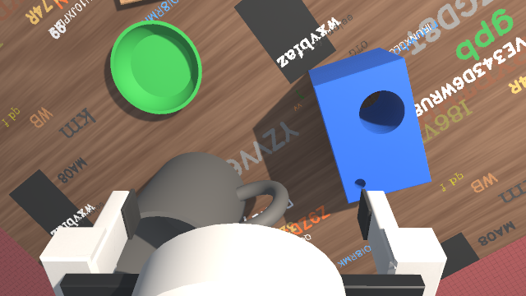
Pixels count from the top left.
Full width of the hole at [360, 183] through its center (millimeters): 6
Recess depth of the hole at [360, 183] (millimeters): 7
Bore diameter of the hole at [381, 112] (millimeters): 24
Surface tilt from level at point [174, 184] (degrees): 90
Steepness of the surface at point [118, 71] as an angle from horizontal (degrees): 63
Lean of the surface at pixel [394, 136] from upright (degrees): 89
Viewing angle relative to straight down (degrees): 20
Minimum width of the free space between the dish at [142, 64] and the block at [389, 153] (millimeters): 70
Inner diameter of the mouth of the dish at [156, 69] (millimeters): 57
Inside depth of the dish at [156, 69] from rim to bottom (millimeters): 11
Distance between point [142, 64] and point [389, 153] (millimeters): 172
